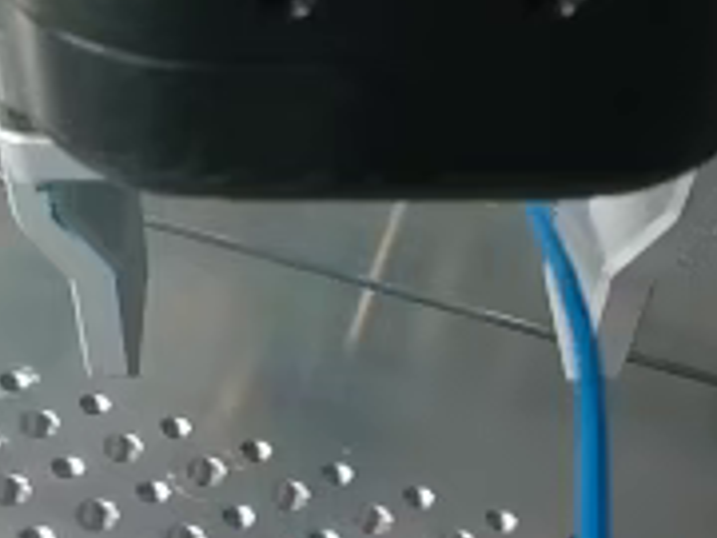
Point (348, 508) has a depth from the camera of 28 cm.
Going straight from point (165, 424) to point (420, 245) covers 11 cm.
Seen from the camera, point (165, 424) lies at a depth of 29 cm.
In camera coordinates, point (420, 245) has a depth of 36 cm.
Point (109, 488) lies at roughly 27 cm from the camera.
